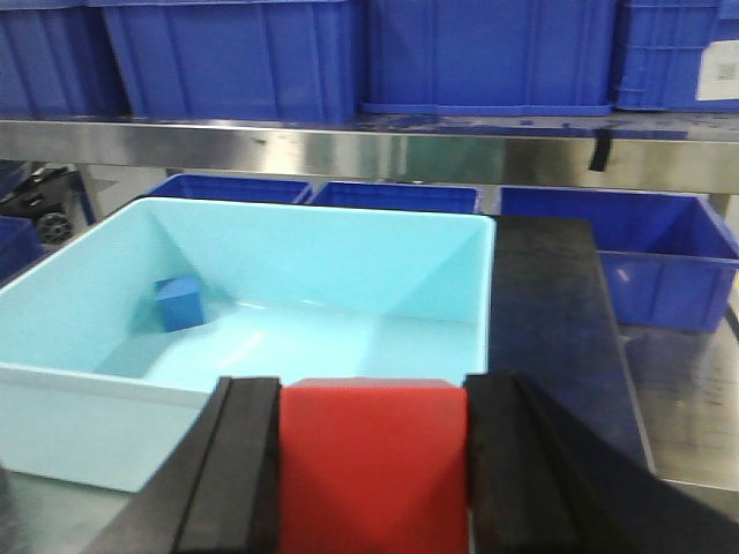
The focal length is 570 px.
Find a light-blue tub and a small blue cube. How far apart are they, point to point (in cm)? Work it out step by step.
Light-blue tub: at (348, 248), depth ≈ 49.3 cm
Small blue cube: at (181, 305), depth ≈ 49.5 cm
Offset across the image ≈ 15.2 cm
Depth offset = 49.5 - 49.3 = 0.2 cm
Straight-line distance = √(offset across the image² + depth offset²) = √(15.2² + 0.2²) = 15.2 cm
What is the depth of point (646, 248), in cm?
141.7
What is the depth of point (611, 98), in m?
0.796
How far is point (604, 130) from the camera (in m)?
0.645
